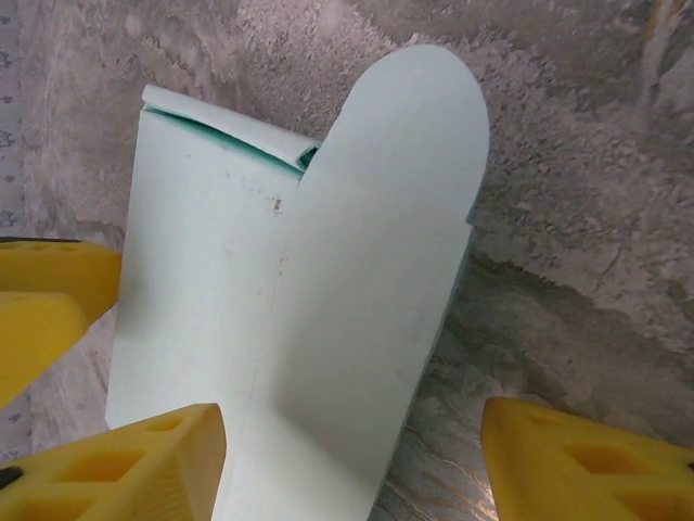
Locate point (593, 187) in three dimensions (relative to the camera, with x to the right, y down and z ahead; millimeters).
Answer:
(51, -15, 88)

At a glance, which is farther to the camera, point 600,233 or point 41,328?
point 41,328

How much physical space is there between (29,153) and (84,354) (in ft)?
1.094

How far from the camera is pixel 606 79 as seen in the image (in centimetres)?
8.6

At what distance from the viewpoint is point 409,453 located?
0.123 metres

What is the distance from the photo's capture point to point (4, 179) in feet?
1.940

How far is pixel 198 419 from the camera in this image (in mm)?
82

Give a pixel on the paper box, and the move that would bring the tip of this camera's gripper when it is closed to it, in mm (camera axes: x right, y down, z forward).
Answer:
(390, 217), offset (8, -45, -2)

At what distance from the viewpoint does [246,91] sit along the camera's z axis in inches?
7.10

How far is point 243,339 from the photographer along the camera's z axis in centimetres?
12.1

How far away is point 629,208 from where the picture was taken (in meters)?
0.083

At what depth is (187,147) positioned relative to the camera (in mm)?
131

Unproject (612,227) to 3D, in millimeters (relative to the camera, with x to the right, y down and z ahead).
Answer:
(54, -7, 86)

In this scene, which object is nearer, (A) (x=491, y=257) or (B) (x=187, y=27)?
(A) (x=491, y=257)

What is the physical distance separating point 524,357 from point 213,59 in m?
0.189

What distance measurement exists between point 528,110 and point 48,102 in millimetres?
539

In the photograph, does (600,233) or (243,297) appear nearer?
(600,233)

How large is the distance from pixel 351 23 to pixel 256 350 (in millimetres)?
106
